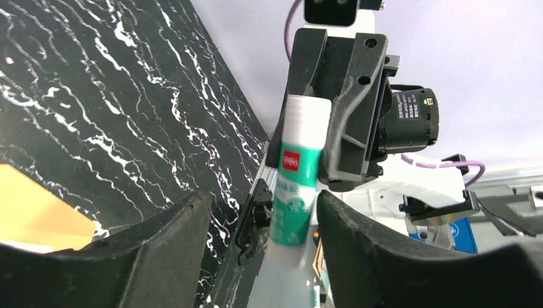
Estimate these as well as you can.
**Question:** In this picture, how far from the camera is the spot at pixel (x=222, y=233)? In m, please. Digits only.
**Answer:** 0.568

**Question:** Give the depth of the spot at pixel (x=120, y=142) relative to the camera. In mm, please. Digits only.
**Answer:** 409

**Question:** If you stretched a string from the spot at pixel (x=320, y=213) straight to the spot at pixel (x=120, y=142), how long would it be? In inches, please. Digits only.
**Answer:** 14.8

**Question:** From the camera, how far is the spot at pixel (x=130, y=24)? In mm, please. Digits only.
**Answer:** 465

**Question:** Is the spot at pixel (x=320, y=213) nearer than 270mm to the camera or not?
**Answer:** yes

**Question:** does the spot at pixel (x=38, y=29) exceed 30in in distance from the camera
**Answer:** no

